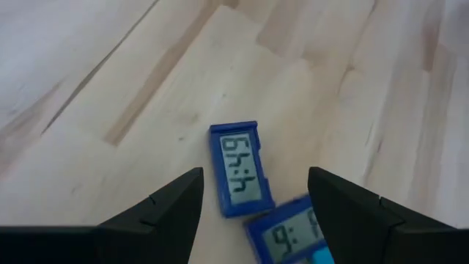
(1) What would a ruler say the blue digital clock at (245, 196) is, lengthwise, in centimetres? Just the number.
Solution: 6.2
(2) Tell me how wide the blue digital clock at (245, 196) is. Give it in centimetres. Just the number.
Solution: 3.2
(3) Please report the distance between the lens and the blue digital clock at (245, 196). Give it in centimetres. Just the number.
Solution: 15.7
